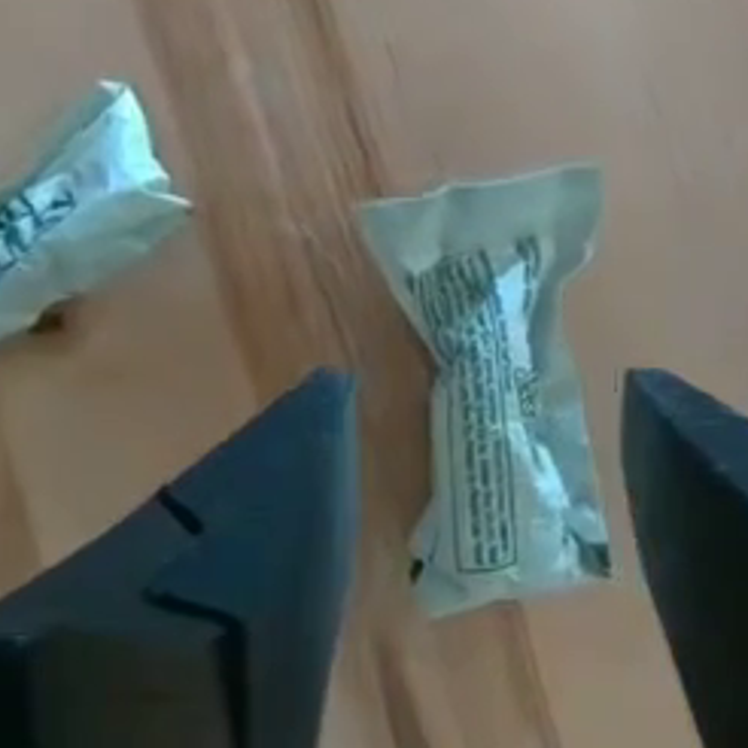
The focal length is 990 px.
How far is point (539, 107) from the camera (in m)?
0.131
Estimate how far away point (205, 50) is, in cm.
12.8
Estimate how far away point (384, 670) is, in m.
0.129
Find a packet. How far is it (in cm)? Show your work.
Pixel: (478, 244)
Edge pixels: (477, 183), (539, 592)
Size in pixels = √((539 − 477)² + (592 − 183)²) = 414 px
True size ≈ 5.1 cm
Distance from the camera = focal length × true size ÷ size in pixels = 990 × 5.1 ÷ 414 = 12.2 cm
